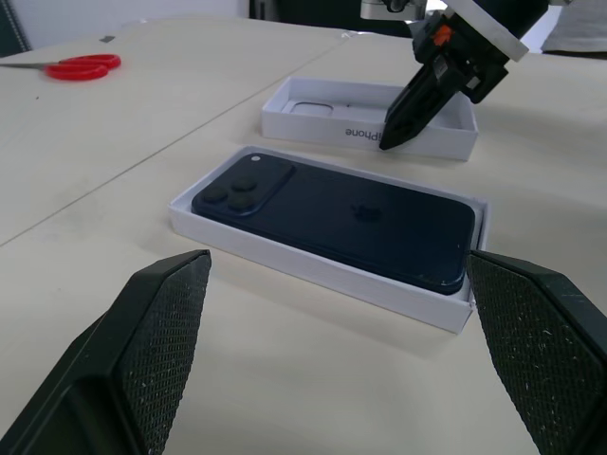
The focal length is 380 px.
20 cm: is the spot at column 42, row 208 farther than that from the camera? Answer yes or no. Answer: yes
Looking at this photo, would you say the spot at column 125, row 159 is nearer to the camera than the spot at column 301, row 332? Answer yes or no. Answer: no
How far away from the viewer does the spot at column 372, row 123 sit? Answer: around 31.4 cm
